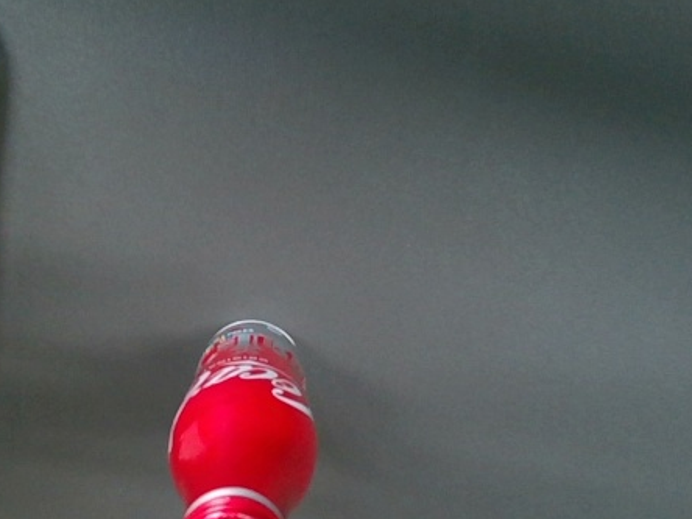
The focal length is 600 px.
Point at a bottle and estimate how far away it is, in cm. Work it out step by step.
Position in the image: (242, 451)
Edge pixels: (172, 476), (310, 476)
Apparent span = 310 − 172 = 138 px
Real span ≈ 4.4 cm
Depth = focal length × real span ÷ apparent span = 600 × 4.4 ÷ 138 = 19.1 cm
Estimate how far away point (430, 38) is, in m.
0.28
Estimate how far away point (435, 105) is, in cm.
28.5
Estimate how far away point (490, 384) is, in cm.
31.8
